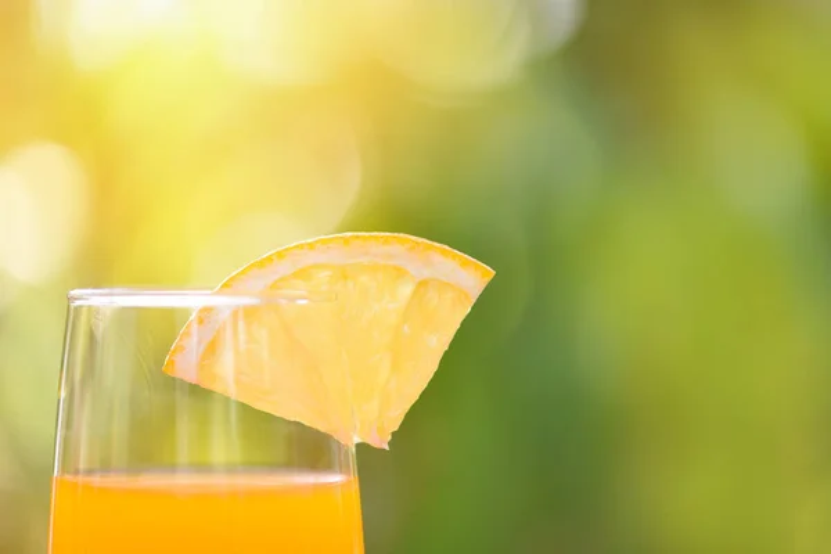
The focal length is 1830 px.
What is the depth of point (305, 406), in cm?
35.5
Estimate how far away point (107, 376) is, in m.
0.350
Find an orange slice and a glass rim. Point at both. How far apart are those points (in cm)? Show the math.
Orange slice: pixel (338, 333), depth ≈ 37.2 cm
Glass rim: pixel (189, 298), depth ≈ 34.4 cm
Gap in the image plane ≈ 2.8 cm
Depth gap = 37.2 - 34.4 = 2.8 cm
Distance = √(gap in the image plane² + depth gap²) = √(2.8² + 2.8²) = 4.0 cm
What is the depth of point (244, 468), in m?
0.344
